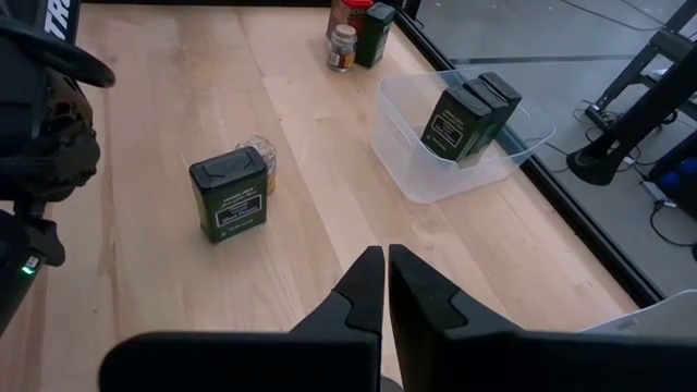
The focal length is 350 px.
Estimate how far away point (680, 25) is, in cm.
204.0
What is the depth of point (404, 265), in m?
0.087
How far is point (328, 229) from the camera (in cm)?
36.6
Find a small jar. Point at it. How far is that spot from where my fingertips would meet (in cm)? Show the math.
Where the fingertips would meet: at (385, 257), depth: about 10.9 cm
Small jar: at (342, 39), depth: about 51.7 cm
Ahead = object depth - fingertip depth = 51.7 - 10.9 = 40.8 cm
Right of the fingertips: about -2.3 cm
Down from the fingertips: about -25.0 cm
Distance = sqrt(ahead^2 + right^2 + down^2) = sqrt(40.8^2 + (-2.3)^2 + (-25.0)^2) = 47.9 cm
